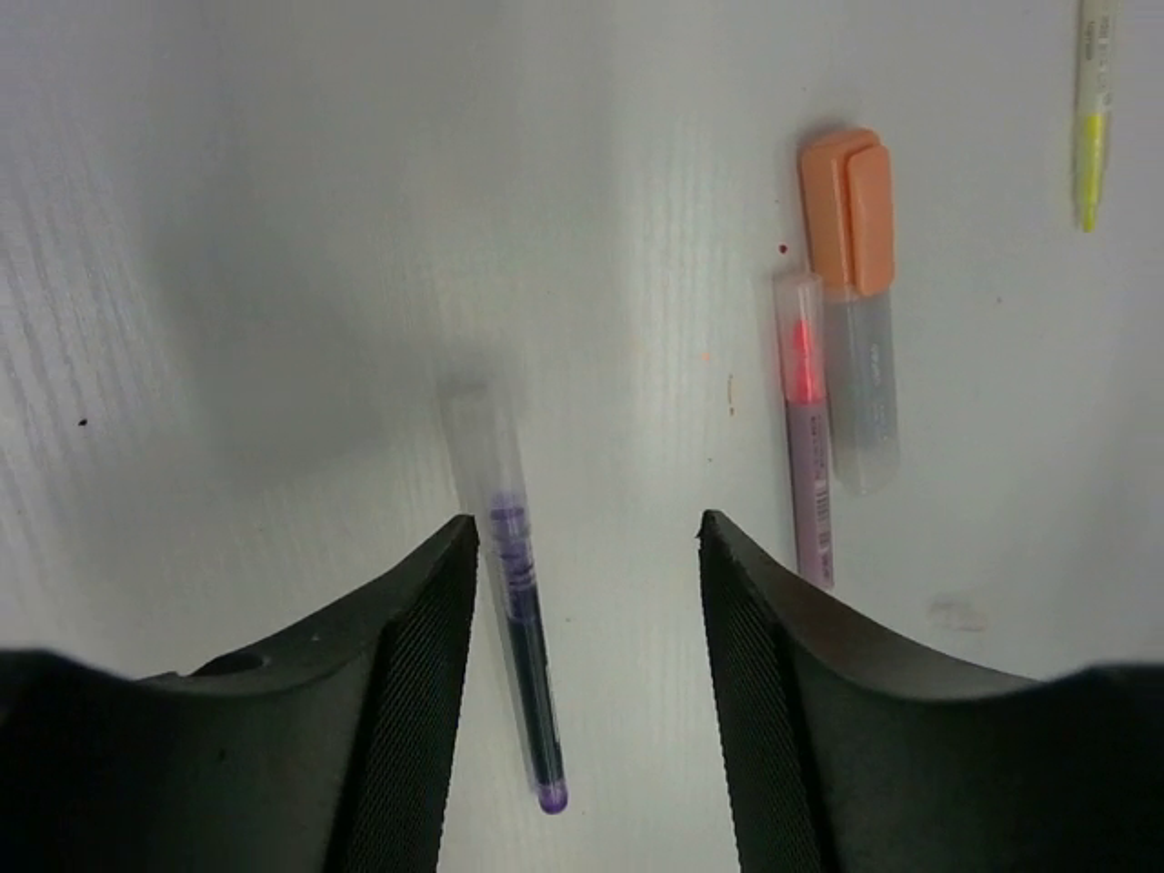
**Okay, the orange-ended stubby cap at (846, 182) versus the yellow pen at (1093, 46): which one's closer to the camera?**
The orange-ended stubby cap.

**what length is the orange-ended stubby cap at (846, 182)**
About 1.7 in.

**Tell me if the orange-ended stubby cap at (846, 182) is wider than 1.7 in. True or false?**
False.

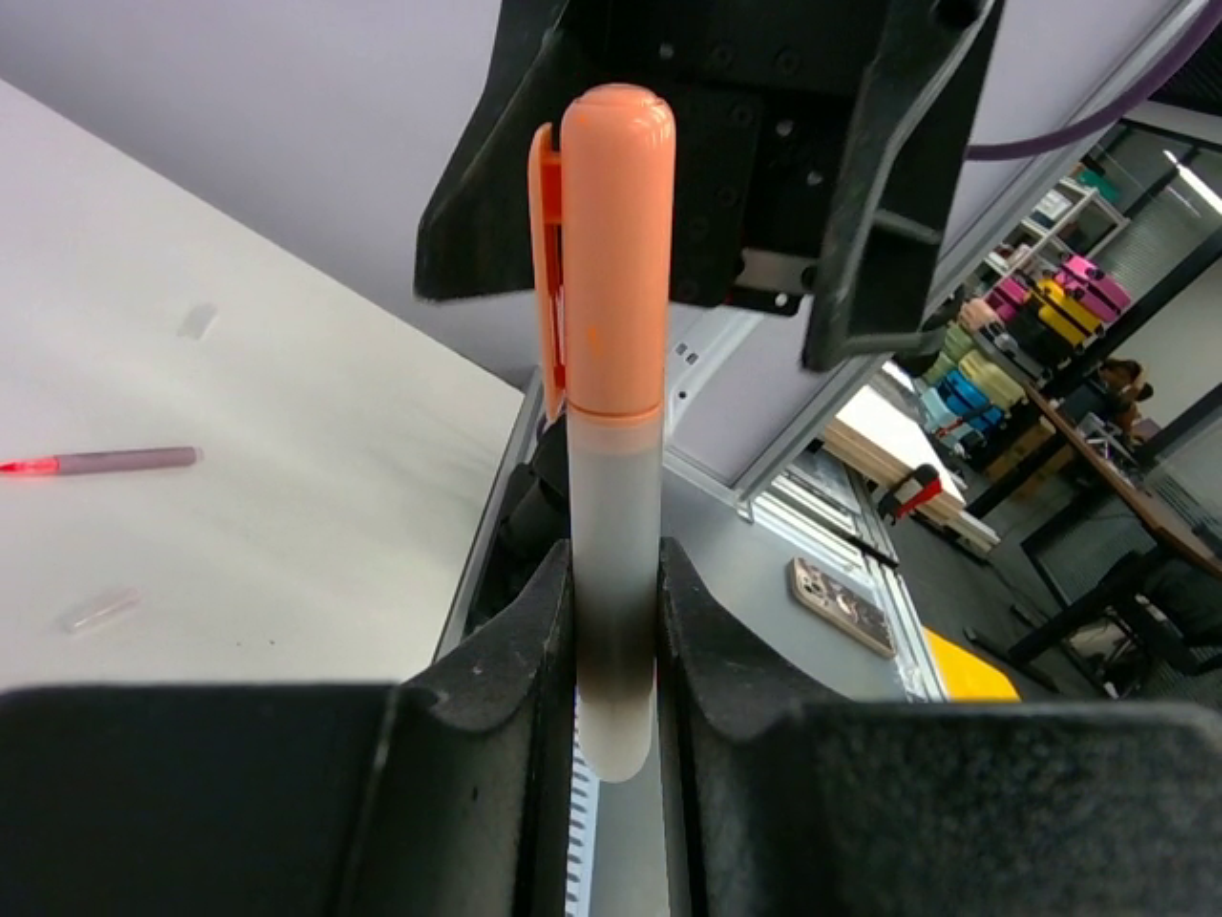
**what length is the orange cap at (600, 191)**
About 1.6 in.

